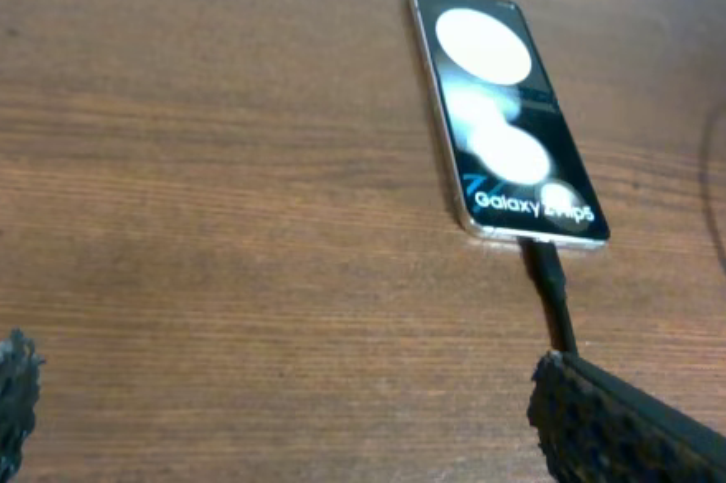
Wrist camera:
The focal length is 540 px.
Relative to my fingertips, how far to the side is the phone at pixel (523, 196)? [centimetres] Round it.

10 cm to the right.

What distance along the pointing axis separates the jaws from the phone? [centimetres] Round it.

14 cm.

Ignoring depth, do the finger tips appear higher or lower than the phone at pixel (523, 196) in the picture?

Lower.

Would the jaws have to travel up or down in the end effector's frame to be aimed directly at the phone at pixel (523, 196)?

Down.

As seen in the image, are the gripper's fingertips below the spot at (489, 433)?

No.

